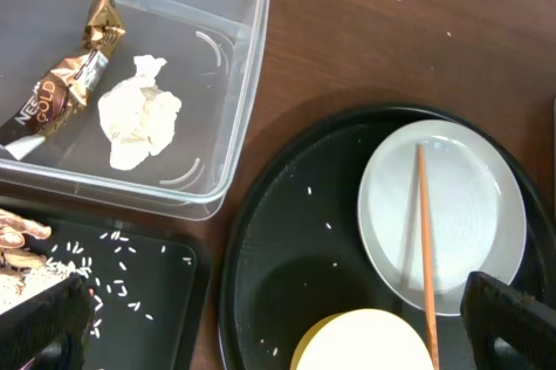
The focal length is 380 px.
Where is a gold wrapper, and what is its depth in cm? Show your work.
Pixel: (62, 89)
Opposite edges: (15, 158), (114, 2)
Size in pixels = sqrt((114 - 15)**2 + (158 - 2)**2) = 185 px
Physical size ~ 14.0 cm
Distance = focal length * physical size / size in pixels = 380 * 14.0 / 185 = 28.8 cm
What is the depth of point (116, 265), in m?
0.305
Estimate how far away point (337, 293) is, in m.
0.345
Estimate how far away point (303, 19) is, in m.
0.401
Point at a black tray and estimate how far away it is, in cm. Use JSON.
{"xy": [286, 287], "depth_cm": 33.4}
